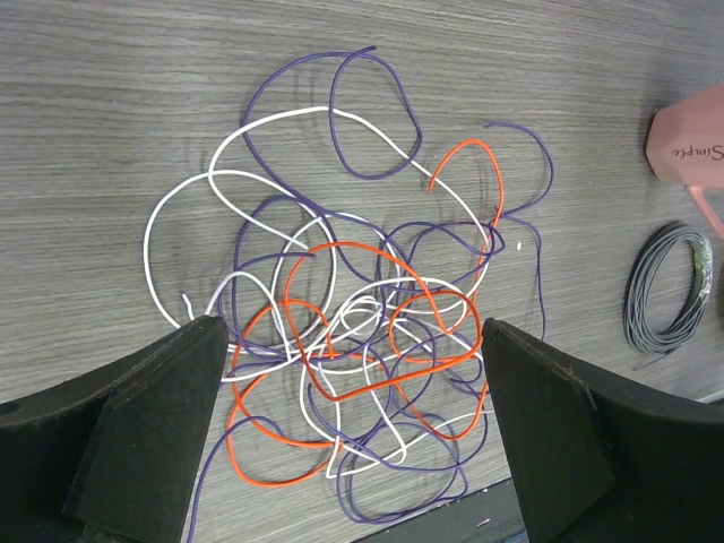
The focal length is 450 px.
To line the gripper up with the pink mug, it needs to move 24.0 cm to the right.
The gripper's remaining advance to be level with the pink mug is 19.2 cm.
